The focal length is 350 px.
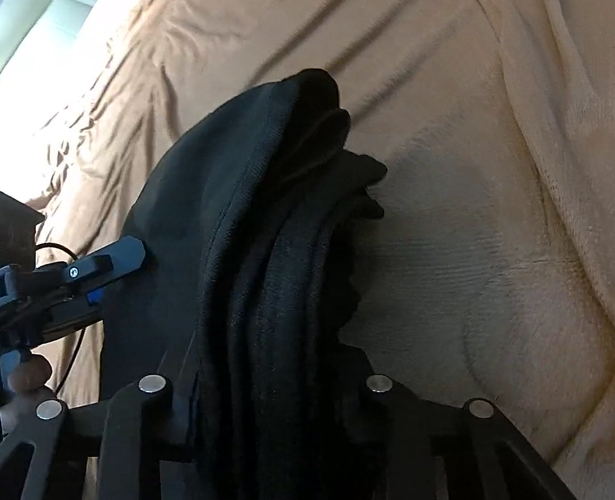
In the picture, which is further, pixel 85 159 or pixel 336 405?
pixel 85 159

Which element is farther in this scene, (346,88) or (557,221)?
(346,88)

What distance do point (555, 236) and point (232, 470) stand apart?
134 mm

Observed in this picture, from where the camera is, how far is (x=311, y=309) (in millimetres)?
91

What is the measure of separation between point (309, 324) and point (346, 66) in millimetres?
184

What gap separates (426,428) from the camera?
68 millimetres

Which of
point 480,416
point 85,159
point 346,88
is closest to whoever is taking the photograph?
point 480,416

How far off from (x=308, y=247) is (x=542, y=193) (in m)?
0.103

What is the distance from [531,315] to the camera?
11.2 centimetres

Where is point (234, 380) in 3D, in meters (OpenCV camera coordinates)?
(-0.017, 0.033, 0.084)

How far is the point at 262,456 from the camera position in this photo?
0.083 m

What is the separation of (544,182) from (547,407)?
3.39 inches

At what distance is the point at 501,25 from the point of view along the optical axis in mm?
146

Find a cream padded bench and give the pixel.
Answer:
[40, 11]

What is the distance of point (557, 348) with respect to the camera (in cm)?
10.1

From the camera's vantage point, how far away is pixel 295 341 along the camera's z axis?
87 mm

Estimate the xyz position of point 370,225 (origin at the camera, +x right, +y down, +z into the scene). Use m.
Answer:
(0.030, -0.011, 0.166)

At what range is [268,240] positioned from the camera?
3.76 inches
